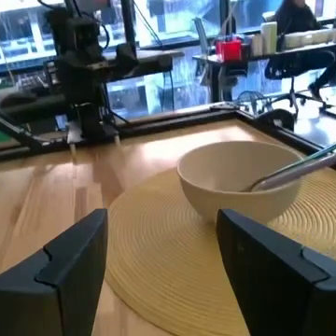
### left/right distance from the fingertips to the white ribbed bowl at <238, 179>
(in millimetres) Reply in plain English.
Looks like 132 millimetres to the right.

### how far till the fingertips are even with the white ribbed bowl at <238, 179>
(in millimetres) Reply in plain English.
Still 299 millimetres.

